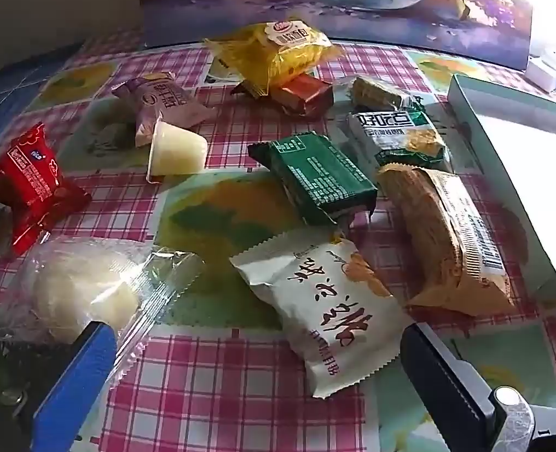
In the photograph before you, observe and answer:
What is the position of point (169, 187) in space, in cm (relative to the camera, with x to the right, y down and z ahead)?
(-7.7, -2.8, 22.9)

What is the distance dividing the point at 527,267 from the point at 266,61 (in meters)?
0.236

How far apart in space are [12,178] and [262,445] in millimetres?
225

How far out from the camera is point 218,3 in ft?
1.236

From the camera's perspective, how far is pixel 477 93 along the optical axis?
0.949 ft

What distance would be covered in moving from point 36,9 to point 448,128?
0.718 meters

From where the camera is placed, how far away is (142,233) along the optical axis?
203 millimetres

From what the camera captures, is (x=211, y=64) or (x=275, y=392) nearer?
(x=275, y=392)

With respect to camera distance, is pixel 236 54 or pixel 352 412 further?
pixel 236 54

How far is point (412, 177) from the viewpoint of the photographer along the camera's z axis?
181 millimetres

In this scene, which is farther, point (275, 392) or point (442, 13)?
point (442, 13)

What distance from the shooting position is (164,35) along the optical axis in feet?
1.317

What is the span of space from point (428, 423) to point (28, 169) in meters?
0.283

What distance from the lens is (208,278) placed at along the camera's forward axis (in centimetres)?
18.3

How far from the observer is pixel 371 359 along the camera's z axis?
0.137 m

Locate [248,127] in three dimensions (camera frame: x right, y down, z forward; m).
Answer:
(-0.024, -0.082, 0.272)

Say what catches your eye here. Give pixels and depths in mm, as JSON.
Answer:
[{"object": "tablecloth", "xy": [235, 426], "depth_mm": 131}, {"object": "white packet", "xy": [325, 312], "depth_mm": 148}]

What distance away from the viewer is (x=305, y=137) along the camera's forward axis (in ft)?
0.728
